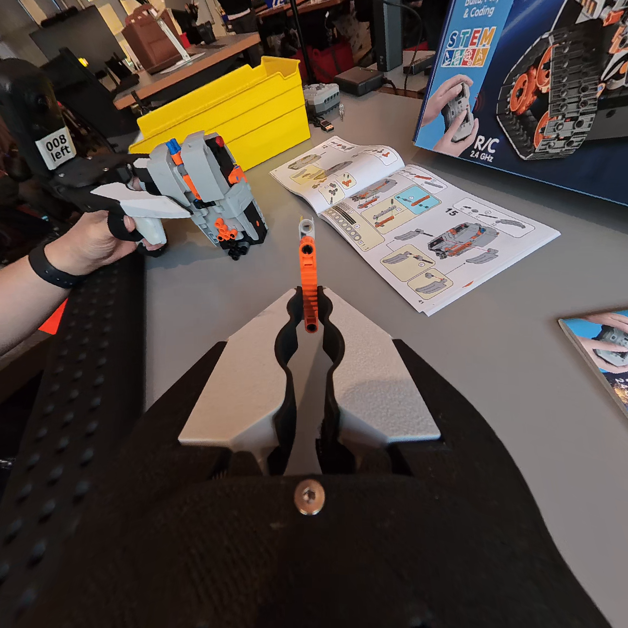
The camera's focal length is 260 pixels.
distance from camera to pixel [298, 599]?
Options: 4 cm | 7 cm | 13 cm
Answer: 4 cm
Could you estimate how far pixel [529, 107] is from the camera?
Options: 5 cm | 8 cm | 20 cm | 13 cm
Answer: 20 cm
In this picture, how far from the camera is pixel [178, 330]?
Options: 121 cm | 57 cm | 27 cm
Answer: 27 cm
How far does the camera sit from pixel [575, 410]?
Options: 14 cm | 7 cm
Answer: 14 cm
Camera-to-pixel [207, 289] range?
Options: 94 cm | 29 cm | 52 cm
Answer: 29 cm
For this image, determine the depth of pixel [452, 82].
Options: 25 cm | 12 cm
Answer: 25 cm
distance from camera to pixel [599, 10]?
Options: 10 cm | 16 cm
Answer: 16 cm
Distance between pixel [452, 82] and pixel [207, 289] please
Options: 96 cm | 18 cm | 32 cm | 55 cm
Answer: 32 cm
